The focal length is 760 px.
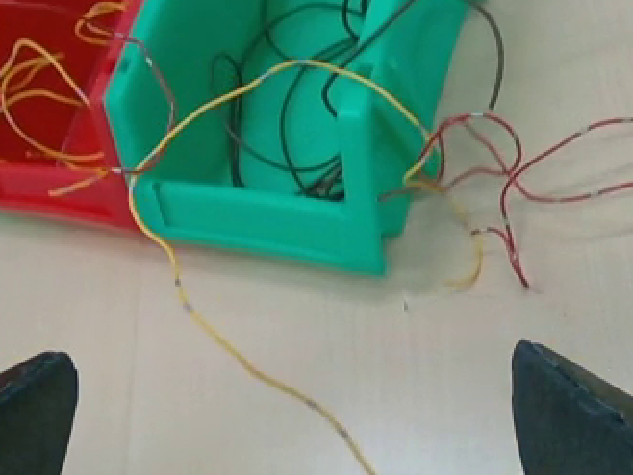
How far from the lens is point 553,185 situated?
11.78 inches

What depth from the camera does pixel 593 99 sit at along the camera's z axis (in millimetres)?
305

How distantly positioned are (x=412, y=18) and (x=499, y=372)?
0.446 ft

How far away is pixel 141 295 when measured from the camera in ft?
1.226

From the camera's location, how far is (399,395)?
295mm

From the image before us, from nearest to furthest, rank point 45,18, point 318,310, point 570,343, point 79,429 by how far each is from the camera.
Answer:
point 570,343 → point 318,310 → point 79,429 → point 45,18

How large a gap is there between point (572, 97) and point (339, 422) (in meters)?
0.162

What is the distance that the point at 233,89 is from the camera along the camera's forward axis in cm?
37.5

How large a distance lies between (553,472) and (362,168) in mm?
158

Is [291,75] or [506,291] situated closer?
[506,291]

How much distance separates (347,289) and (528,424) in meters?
0.187

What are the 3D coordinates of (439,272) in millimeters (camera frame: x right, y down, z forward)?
(50, 14, 307)

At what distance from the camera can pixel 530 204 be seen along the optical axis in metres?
0.300

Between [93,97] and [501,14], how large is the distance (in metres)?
0.181

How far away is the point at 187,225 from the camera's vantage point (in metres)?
0.327

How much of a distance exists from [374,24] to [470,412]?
0.144 metres

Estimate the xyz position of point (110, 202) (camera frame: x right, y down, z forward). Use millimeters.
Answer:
(-94, -16, 349)

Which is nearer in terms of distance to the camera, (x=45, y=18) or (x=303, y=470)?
(x=303, y=470)

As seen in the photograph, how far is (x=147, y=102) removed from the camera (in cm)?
32.5

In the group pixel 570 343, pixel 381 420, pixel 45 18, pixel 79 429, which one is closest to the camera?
pixel 570 343

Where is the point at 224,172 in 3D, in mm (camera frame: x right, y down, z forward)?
(-45, -32, 373)

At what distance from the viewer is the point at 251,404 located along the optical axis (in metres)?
0.323

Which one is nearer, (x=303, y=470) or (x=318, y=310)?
(x=303, y=470)
